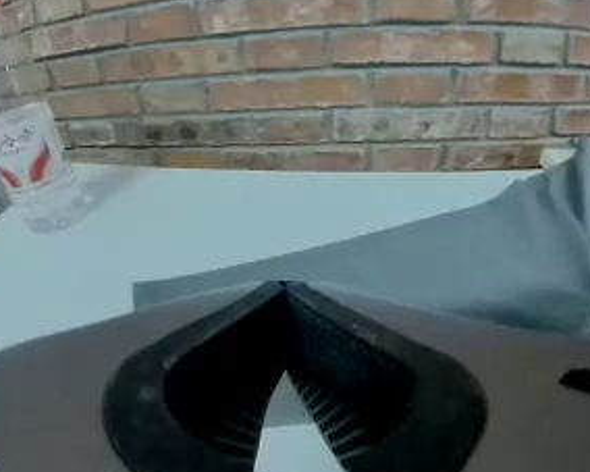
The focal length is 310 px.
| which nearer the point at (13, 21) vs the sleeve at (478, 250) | sleeve at (478, 250) |
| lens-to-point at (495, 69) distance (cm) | 36.4 |
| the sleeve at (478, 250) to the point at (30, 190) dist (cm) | 49.5 |
